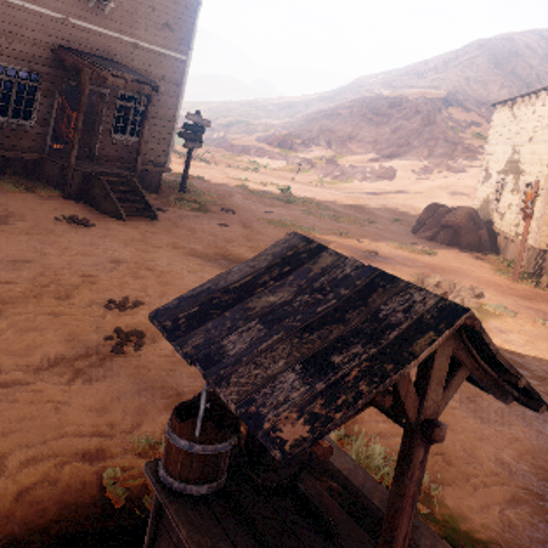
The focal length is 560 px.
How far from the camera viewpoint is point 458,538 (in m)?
5.15

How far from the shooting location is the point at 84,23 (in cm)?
1559

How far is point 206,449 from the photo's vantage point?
351 cm

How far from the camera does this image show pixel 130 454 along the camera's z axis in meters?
5.22

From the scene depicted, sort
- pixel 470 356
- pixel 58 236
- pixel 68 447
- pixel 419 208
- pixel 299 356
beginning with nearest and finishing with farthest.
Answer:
1. pixel 299 356
2. pixel 470 356
3. pixel 68 447
4. pixel 58 236
5. pixel 419 208

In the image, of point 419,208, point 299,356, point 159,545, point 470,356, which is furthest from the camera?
point 419,208

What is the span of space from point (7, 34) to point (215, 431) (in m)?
14.5

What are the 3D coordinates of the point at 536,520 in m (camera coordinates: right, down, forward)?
(2.46, 2.22, 5.65)

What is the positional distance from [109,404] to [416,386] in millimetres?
3862

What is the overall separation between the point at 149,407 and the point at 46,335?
6.25ft

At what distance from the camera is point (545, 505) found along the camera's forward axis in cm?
593

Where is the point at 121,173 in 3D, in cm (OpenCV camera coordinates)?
(-441, -299, 1613)

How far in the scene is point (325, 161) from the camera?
169 ft

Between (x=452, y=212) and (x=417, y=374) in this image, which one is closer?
(x=417, y=374)

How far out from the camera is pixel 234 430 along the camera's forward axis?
12.1 feet

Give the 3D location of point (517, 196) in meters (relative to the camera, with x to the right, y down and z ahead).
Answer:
(10.31, -3.35, 23.01)

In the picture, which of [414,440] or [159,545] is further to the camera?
[159,545]

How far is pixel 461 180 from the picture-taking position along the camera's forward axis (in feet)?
135

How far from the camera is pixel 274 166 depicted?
51.5m

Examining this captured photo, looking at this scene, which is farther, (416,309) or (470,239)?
(470,239)

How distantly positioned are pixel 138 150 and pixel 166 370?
36.7 ft

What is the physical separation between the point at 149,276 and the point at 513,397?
26.5ft

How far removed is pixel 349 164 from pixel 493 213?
24478 millimetres
